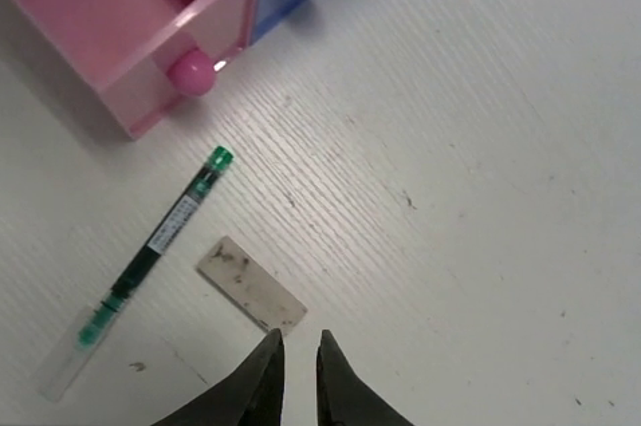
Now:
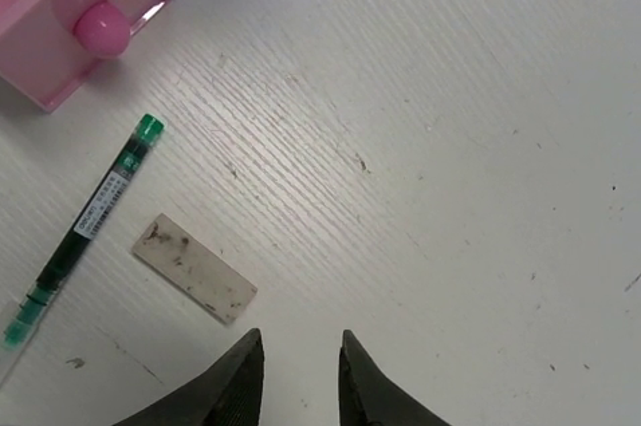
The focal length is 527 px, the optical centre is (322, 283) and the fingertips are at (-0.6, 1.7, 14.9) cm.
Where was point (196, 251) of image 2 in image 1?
[254, 271]
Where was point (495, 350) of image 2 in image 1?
[523, 381]
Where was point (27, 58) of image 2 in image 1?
[130, 95]
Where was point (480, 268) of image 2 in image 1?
[513, 303]
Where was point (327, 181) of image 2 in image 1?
[376, 214]
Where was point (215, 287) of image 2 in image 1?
[269, 305]
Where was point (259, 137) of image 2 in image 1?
[316, 171]
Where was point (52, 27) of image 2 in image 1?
[151, 69]
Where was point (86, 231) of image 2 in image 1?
[158, 247]
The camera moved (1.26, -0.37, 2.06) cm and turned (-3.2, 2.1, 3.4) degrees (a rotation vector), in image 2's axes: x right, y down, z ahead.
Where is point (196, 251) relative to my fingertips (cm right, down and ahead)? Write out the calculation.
Match in image 1: (254, 271)
Lens distortion: small
Without the rotation = (254, 271) rotated by (3.2, -2.1, -3.4) degrees = (233, 246)
Shift in x = 233 − 196 = 37 px
Pixels from centre = 233 − 322 = -89 px
Depth = (focal length × move right − pixels from centre × move ahead) / shift = (527 × 1.26 − (-89) × 2.06) / 37 = (664.02 − (-183.34)) / 37 = 847.36 / 37 = 22.9 cm
Right of the camera = (x − centre x) × depth / focal length = (196 − 322) × 22.9 / 527 = -5.5 cm
Down from the camera = (y − centre y) × depth / focal length = (251 − 283) × 22.9 / 527 = -1.4 cm
From the fingertips = (right, down, depth) − fingertips = (-5.5, -1.4, 22.9) − (-0.6, 1.7, 14.9) = (-4.9, -3.1, 8.0) cm
Is that point where the fingertips would close? no
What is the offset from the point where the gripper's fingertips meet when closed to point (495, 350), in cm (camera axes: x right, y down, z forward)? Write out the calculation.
Match in image 1: (523, 381)
Lens distortion: small
Without the rotation = (523, 381) rotated by (3.2, -2.1, -3.4) degrees = (504, 339)
Shift in y = 339 − 350 = -11 px
Pixels from centre = 339 − 283 = 56 px
Depth = (focal length × move down − pixels from centre × move ahead) / shift = (527 × (-0.37) − 56 × 2.06) / (-11) = (-194.99 − 115.36) / (-11) = -310.35 / (-11) = 28.2 cm
Right of the camera = (x − centre x) × depth / focal length = (495 − 322) × 28.2 / 527 = 9.3 cm
Down from the camera = (y − centre y) × depth / focal length = (350 − 283) × 28.2 / 527 = 3.6 cm
From the fingertips = (right, down, depth) − fingertips = (9.3, 3.6, 28.2) − (-0.6, 1.7, 14.9) = (9.9, 1.9, 13.3) cm
Is that point where the fingertips would close? no
